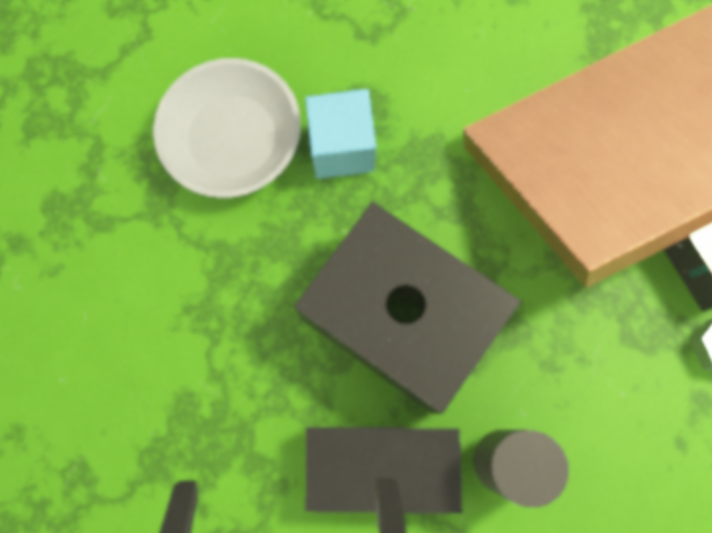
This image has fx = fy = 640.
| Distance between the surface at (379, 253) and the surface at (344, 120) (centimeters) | 8 |
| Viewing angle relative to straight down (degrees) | 14 |
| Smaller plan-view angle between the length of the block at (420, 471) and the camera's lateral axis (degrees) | 0 |
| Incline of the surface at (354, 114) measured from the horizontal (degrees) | 0 |
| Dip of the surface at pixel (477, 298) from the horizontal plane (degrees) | 0 |
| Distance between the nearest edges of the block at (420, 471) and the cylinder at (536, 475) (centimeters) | 1 |
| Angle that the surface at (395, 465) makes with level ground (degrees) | 0 |
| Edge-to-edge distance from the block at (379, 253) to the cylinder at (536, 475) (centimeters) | 3 |
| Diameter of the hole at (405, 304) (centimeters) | 2 |
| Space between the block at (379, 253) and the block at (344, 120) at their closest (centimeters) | 3 |
